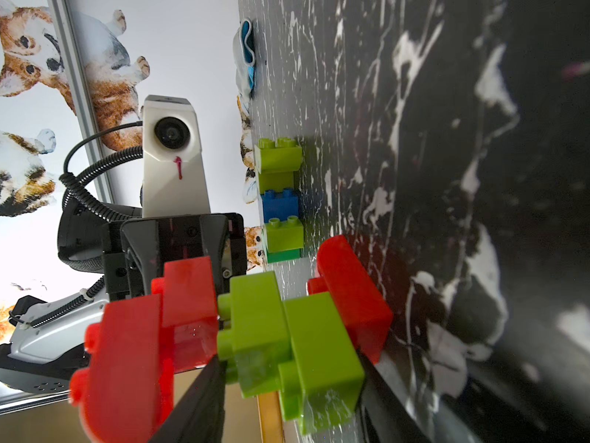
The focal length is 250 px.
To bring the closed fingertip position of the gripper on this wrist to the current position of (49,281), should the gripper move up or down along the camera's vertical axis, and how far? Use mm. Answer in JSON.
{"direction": "down", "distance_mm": 117}

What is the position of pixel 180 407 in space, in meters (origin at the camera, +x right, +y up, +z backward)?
(-0.032, -0.048, -0.067)

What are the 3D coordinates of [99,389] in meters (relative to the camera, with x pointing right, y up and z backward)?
(-0.059, -0.047, -0.074)

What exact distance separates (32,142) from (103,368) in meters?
0.899

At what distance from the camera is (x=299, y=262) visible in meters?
0.237

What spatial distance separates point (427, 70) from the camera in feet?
0.199

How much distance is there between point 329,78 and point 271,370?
11.6 cm

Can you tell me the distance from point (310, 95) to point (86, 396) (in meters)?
0.157

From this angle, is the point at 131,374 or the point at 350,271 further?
the point at 350,271

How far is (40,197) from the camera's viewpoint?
0.687 m

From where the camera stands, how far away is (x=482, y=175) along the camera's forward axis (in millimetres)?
50

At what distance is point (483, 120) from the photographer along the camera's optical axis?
0.159 feet

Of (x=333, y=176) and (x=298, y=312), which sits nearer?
(x=298, y=312)

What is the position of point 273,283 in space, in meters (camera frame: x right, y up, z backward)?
(-0.009, -0.023, -0.098)

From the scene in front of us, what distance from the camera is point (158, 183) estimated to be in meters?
0.172

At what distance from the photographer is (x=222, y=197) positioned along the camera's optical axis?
2.532 feet

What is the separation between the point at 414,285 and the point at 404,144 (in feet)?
0.127

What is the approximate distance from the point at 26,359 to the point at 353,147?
456 millimetres

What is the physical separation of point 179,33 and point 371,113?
0.796 metres

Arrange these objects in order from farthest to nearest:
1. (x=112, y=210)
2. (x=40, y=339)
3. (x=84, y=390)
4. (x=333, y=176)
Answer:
1. (x=40, y=339)
2. (x=112, y=210)
3. (x=333, y=176)
4. (x=84, y=390)

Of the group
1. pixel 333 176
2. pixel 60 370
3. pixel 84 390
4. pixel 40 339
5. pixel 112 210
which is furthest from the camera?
pixel 60 370

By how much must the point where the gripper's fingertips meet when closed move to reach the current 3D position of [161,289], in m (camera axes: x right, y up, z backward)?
(-0.056, 0.025, -0.011)

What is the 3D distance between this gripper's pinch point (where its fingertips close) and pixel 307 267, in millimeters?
113

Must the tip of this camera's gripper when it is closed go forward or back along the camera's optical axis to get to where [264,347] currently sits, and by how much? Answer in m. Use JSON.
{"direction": "back", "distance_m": 0.017}

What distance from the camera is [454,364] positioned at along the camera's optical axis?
0.204ft

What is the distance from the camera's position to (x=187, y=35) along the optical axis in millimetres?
668

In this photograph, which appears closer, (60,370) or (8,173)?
(60,370)
